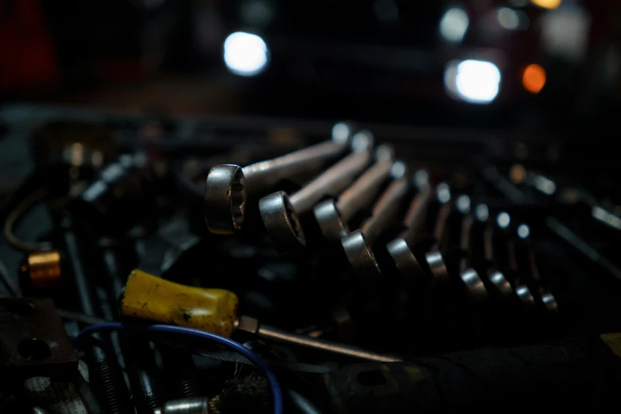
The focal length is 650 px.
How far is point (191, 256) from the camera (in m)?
0.51
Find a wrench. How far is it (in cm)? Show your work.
Pixel: (260, 179)
Edges: (205, 211), (352, 128)
Apparent size = sqrt((352 - 205)**2 + (211 - 128)**2) = 169 px
Physical size ~ 11.7 cm
Depth = focal length * physical size / apparent size = 650 * 11.7 / 169 = 45.0 cm
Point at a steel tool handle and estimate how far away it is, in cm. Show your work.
Pixel: (290, 164)
Edges: (246, 180), (346, 143)
Apparent size = sqrt((346 - 246)**2 + (180 - 143)**2) = 107 px
Physical size ~ 8.3 cm
Depth = focal length * physical size / apparent size = 650 * 8.3 / 107 = 50.4 cm
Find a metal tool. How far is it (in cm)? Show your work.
Pixel: (213, 315)
Edges: (125, 289), (399, 360)
Apparent size = sqrt((399 - 125)**2 + (360 - 289)**2) = 283 px
Physical size ~ 19.2 cm
Depth = focal length * physical size / apparent size = 650 * 19.2 / 283 = 44.1 cm
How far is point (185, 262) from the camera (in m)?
0.51
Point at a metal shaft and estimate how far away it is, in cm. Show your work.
Pixel: (322, 344)
Edges: (257, 331), (401, 360)
Apparent size = sqrt((401 - 257)**2 + (360 - 331)**2) = 147 px
Physical size ~ 10.2 cm
Depth = focal length * physical size / apparent size = 650 * 10.2 / 147 = 45.1 cm
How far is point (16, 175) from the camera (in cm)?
63.8
